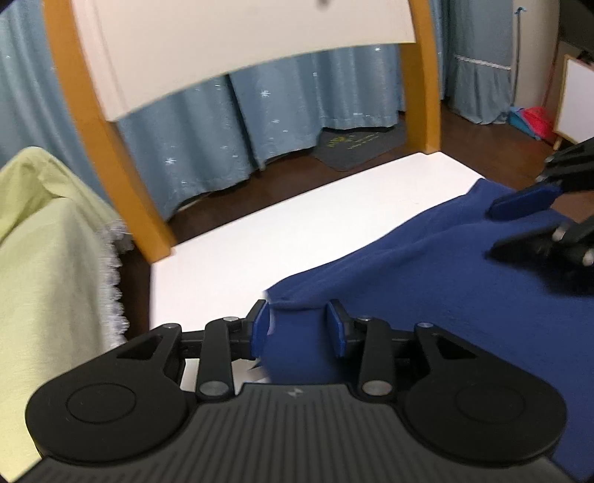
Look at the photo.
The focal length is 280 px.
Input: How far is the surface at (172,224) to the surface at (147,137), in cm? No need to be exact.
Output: 35 cm
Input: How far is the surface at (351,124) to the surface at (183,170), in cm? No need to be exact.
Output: 75 cm
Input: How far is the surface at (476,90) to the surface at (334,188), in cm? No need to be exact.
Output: 143 cm
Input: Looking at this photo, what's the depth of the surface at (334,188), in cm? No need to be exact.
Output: 31 cm
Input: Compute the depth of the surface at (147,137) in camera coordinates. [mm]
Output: 829 mm
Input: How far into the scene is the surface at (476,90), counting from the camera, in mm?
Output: 1124 mm
